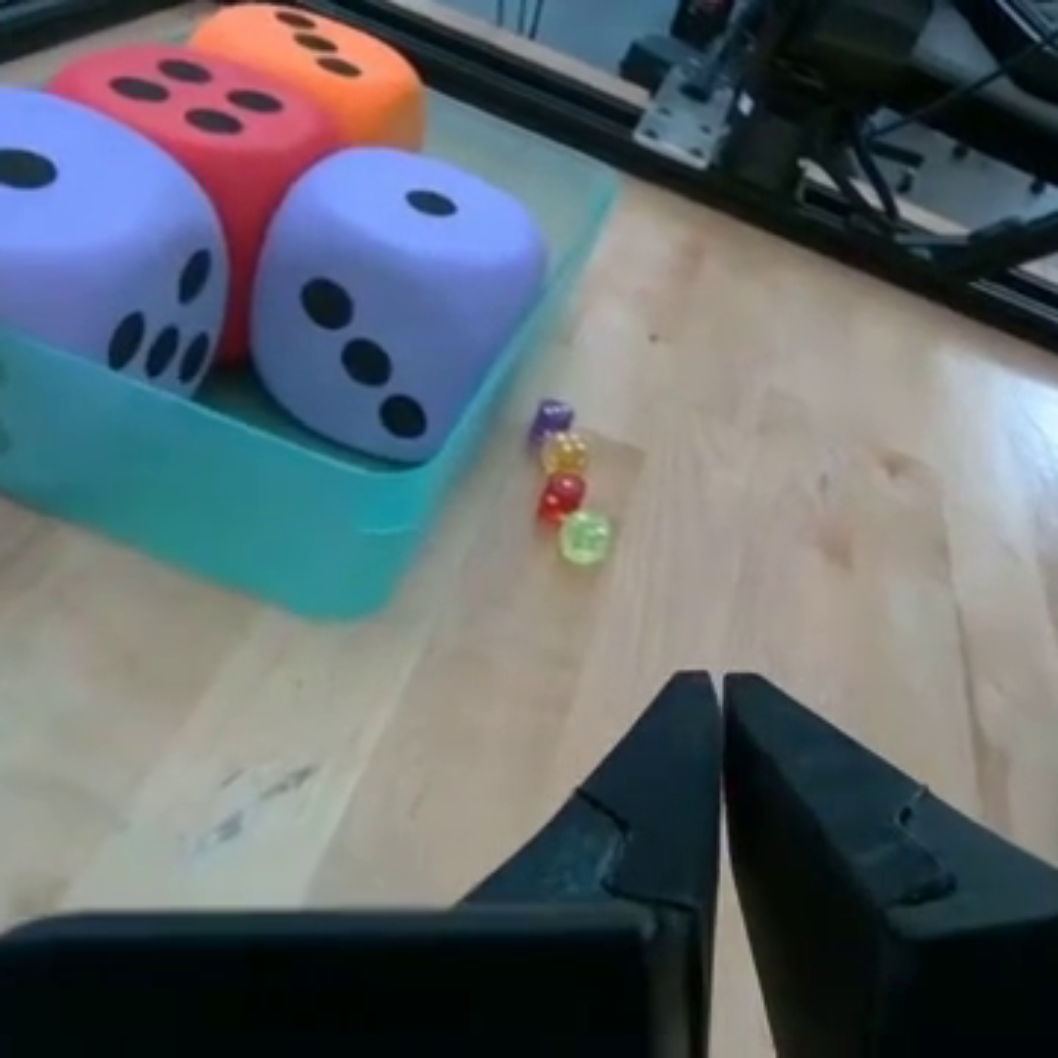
### Suppose someone at the camera is told the purple die at (404,254) is rightward of the red die at (233,121). Were they told the truth? Format: JSON
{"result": "yes"}

### Name the side of the purple die at (404,254) where the red die at (233,121) isn't, right or left. Format: JSON
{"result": "right"}

### Relative to the orange die at (286,42), is the camera's pointing error a leftward one? Format: JSON
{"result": "no"}

